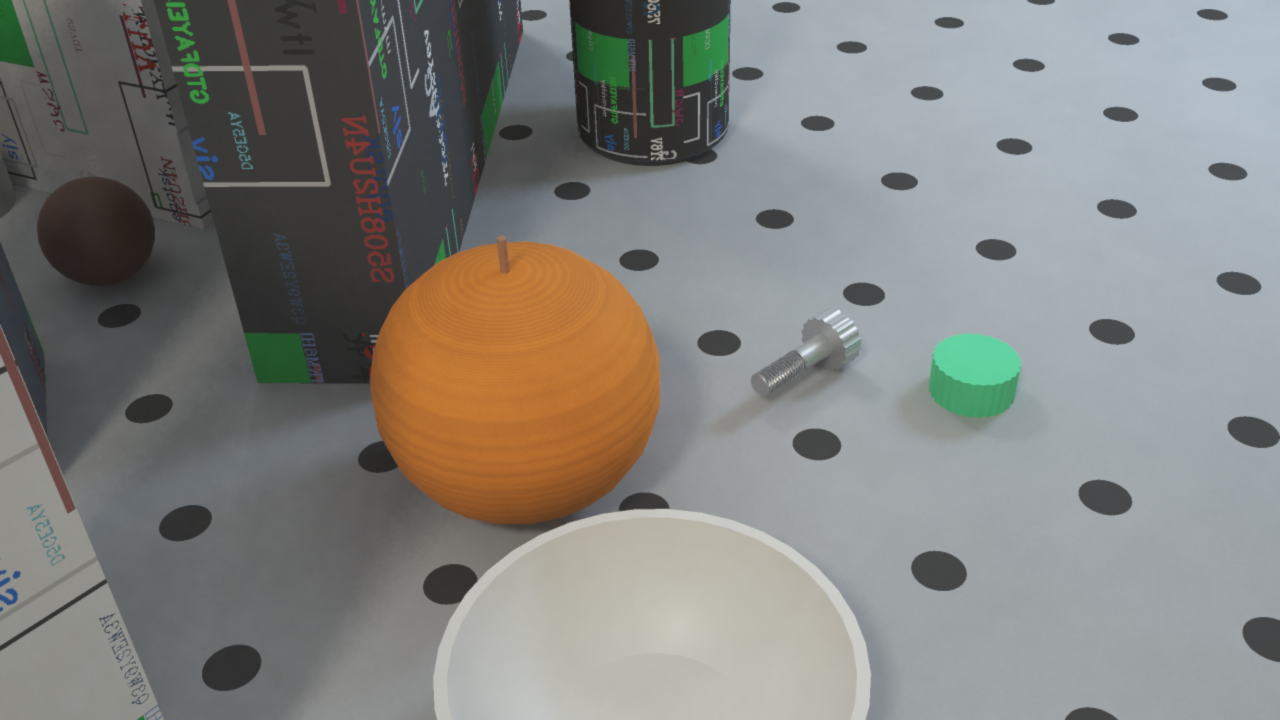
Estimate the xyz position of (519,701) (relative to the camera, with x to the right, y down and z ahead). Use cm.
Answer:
(-2.9, 8.2, 30.1)

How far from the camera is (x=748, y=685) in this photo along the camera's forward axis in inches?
12.13

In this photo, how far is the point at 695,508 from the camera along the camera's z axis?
1.199 feet

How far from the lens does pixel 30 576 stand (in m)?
0.220

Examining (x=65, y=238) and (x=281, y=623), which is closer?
(x=281, y=623)

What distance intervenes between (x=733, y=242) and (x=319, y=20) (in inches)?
7.57

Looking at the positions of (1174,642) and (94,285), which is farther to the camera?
(94,285)

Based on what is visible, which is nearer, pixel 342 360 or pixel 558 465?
pixel 558 465

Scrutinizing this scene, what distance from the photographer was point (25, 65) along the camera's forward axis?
19.07 inches

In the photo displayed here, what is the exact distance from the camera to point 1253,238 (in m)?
0.472

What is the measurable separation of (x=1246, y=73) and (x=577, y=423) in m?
0.426

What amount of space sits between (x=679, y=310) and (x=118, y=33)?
226mm

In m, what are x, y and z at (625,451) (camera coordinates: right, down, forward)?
(-0.004, 0.024, 0.335)

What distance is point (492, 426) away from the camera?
0.316m

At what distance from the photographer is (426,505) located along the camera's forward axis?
0.370 m

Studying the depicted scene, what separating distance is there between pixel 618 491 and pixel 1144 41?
0.403 meters

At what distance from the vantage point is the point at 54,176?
0.516 metres
